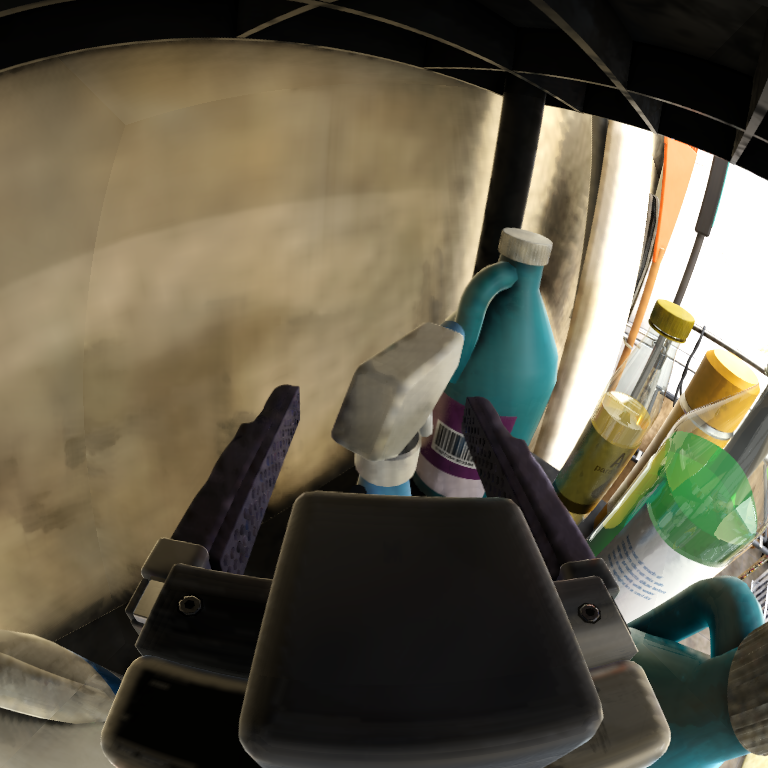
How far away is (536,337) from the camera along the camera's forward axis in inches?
11.51

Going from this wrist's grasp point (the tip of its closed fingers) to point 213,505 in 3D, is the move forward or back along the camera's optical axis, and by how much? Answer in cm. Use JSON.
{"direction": "back", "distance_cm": 8.2}

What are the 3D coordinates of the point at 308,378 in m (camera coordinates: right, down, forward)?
(-0.071, -0.005, 0.353)

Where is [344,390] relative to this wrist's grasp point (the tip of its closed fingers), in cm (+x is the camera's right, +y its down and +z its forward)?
(-4.1, -0.4, 23.4)

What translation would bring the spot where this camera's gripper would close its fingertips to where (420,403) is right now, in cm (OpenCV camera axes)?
(1.6, -0.2, -0.3)

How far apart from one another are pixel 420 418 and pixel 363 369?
0.041m

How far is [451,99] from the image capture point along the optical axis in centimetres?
28.8

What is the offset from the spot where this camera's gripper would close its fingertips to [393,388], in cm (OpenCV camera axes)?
(0.4, -0.9, -2.5)

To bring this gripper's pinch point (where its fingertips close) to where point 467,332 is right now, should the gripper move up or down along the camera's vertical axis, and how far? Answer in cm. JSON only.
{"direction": "up", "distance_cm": 5.0}

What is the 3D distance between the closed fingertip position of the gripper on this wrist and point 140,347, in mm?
171

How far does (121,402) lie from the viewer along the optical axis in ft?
0.731

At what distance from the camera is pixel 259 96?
18.3 centimetres

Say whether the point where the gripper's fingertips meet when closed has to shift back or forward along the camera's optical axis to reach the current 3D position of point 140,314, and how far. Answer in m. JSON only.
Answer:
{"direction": "forward", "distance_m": 0.038}

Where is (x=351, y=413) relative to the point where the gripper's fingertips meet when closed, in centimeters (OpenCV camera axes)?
(-1.2, 0.1, -1.9)

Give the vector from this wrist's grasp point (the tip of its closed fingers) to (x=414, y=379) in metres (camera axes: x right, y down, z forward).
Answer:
(0.013, -0.012, -0.020)

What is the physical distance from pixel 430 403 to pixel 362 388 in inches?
1.74

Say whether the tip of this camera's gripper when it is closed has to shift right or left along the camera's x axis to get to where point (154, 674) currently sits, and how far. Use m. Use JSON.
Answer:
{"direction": "left", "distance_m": 0.031}

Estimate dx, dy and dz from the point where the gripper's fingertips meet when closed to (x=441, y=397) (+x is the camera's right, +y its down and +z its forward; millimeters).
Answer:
(51, 1, 167)

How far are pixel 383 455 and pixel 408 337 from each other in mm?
57

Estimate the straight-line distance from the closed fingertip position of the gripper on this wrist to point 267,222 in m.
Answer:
0.164
